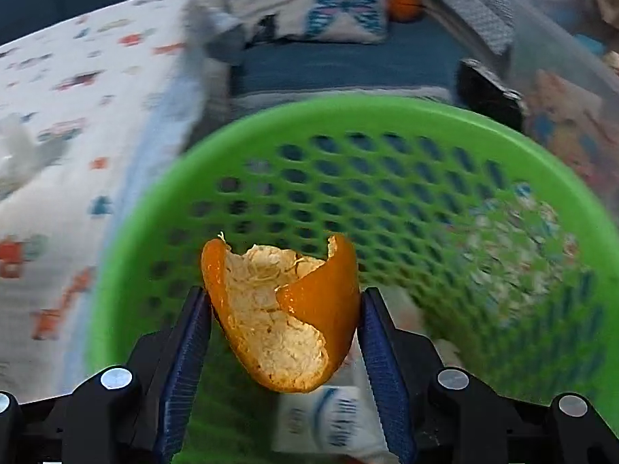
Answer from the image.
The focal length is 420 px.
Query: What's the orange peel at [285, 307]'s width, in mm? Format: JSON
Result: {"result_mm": 37}
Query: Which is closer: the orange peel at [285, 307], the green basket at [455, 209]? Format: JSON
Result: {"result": "orange peel"}
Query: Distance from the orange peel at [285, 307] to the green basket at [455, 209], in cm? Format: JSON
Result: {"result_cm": 21.3}
